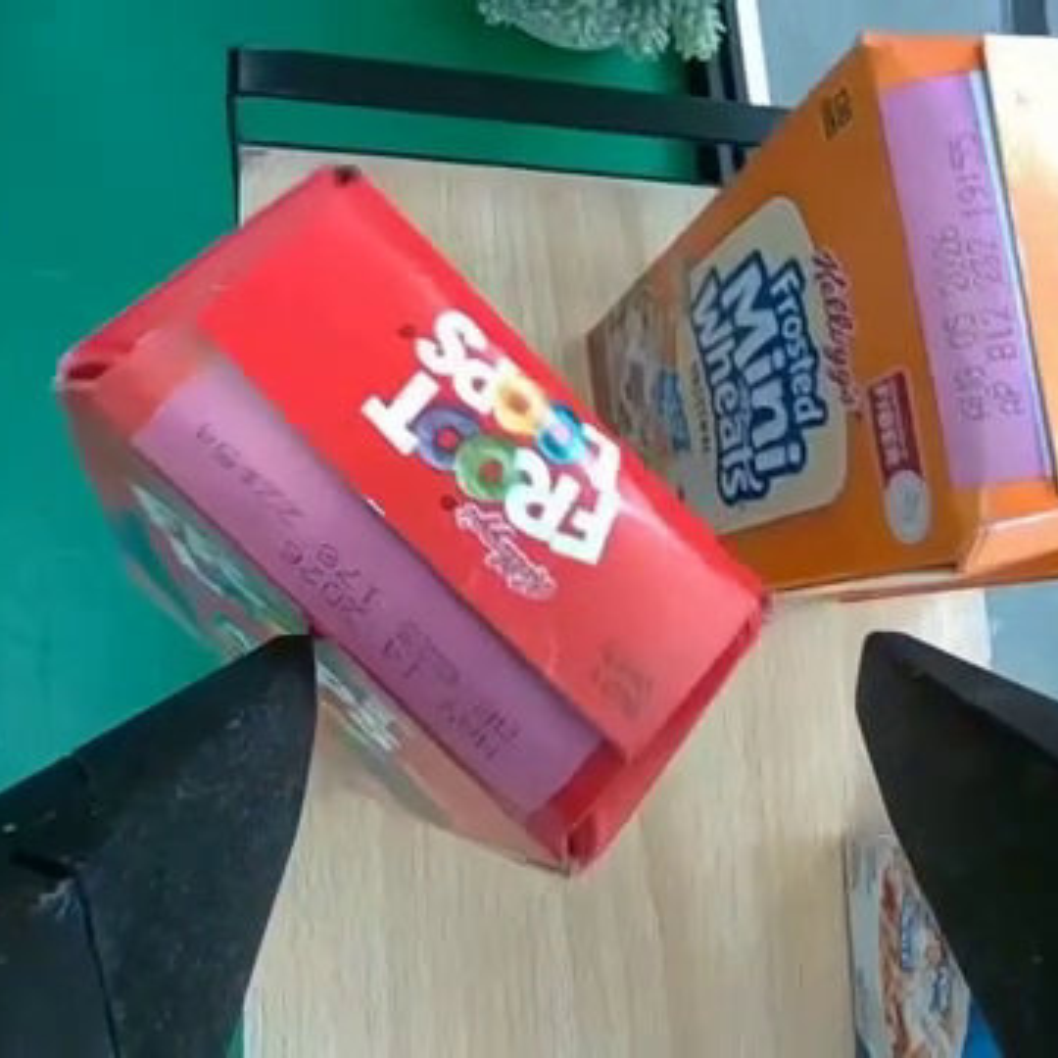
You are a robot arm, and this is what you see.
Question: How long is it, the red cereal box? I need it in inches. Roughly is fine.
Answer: I'd say 3 inches.

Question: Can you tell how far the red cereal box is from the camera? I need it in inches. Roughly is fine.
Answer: About 4 inches from the camera.

